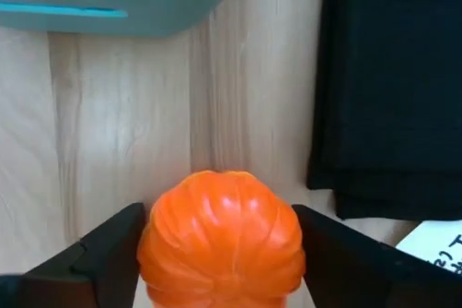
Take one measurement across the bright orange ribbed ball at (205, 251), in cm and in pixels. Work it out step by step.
Real size ≈ 4.7 cm
Edge pixels: (137, 251), (304, 251)
Size in pixels = 304 − 137 = 167 px
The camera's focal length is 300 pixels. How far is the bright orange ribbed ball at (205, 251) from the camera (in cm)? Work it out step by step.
Distance from the camera = focal length × real size / size in pixels = 300 × 4.7 / 167 = 8.4 cm
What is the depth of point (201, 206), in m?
0.082
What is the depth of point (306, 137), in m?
0.105
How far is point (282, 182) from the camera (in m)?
0.107
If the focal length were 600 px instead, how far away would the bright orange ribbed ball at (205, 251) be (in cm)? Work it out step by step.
Distance from the camera = focal length × real size / size in pixels = 600 × 4.7 / 167 = 16.9 cm
